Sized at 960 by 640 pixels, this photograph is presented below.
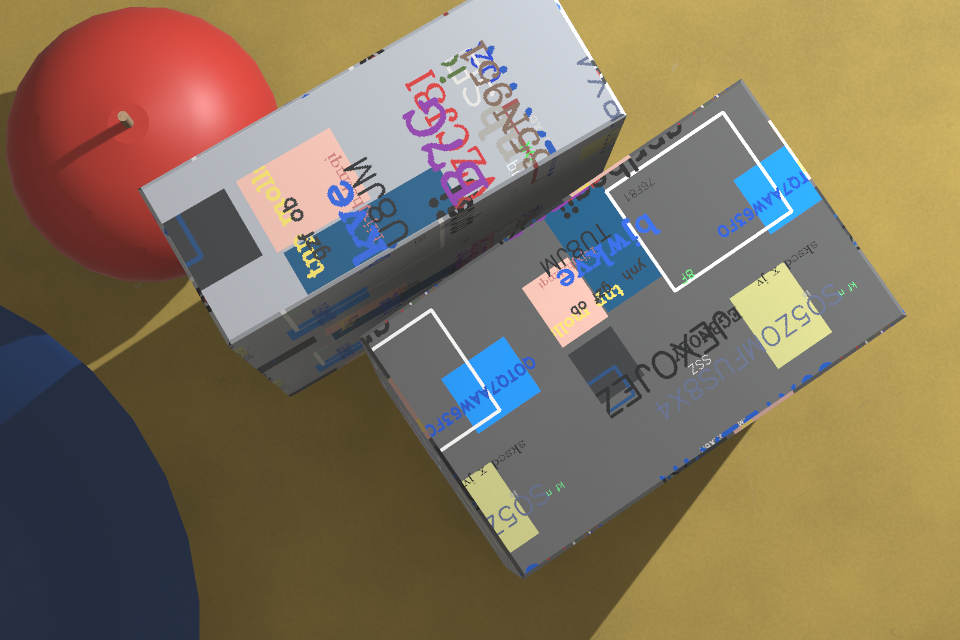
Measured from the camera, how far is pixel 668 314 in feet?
1.601

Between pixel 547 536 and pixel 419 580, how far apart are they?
0.535 feet

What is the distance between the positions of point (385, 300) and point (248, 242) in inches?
3.31

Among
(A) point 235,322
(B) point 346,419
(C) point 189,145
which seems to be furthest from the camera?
(B) point 346,419

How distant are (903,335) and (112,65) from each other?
0.226 meters

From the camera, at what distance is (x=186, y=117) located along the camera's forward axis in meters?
0.587

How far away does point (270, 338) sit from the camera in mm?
492

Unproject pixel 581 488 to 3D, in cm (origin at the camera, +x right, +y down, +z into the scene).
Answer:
(2.1, 3.4, 48.5)

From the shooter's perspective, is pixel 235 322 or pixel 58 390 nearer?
pixel 235 322

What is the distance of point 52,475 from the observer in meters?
0.633

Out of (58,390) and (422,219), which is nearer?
(422,219)

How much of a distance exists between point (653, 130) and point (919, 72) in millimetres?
76

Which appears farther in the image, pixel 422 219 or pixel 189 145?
pixel 189 145

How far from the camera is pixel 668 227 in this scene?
490 millimetres

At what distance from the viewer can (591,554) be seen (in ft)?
2.109

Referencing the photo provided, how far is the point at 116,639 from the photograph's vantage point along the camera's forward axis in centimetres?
62.7

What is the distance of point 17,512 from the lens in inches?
25.10

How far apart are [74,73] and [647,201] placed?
173 millimetres

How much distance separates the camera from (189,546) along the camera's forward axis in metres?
0.617

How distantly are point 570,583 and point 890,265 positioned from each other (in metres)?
0.124

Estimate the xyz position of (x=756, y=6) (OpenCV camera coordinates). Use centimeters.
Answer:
(7.7, -8.7, 65.7)

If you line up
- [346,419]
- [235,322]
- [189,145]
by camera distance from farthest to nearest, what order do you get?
[346,419], [189,145], [235,322]

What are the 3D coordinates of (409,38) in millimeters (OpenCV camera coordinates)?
(-14, -56, 470)
